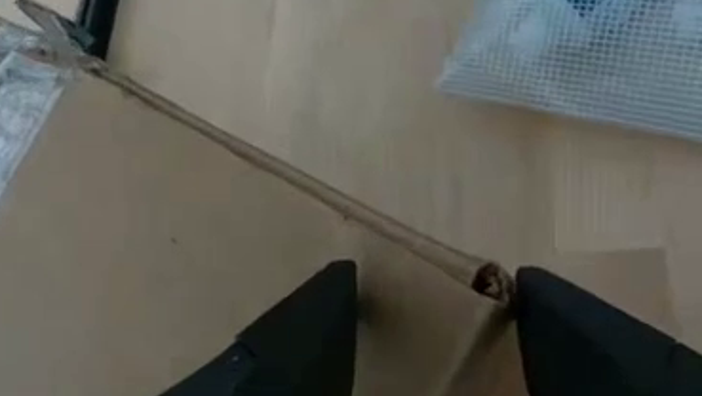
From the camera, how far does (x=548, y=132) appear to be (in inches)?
10.87

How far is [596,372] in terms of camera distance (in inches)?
2.93

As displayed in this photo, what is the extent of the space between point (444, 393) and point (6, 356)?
3.92 inches

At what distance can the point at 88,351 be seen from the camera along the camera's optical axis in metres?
0.13

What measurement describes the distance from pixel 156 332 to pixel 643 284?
19.0cm

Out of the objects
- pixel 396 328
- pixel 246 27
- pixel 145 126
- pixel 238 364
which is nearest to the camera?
pixel 238 364

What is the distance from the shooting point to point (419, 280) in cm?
10.6

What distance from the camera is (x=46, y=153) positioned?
0.16 m

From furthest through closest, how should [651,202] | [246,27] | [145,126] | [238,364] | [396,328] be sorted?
[246,27]
[651,202]
[145,126]
[396,328]
[238,364]

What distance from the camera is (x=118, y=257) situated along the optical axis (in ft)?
0.44

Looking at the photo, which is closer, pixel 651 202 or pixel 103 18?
pixel 651 202

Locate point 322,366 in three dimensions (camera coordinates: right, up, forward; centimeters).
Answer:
(-0.3, -2.0, 7.4)

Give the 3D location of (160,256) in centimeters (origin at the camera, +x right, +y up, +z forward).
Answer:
(-3.9, -1.2, 13.0)

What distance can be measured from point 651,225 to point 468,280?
0.17 m

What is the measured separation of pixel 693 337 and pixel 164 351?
0.633ft

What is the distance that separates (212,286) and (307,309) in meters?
0.04

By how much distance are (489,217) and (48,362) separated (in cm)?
19.4

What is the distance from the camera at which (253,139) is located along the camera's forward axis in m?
0.38

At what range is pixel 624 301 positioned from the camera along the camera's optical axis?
0.783 feet

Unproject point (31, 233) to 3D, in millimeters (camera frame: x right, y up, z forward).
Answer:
(-76, -8, 151)

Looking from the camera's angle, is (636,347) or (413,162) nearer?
(636,347)

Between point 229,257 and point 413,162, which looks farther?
point 413,162

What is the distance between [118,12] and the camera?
512mm
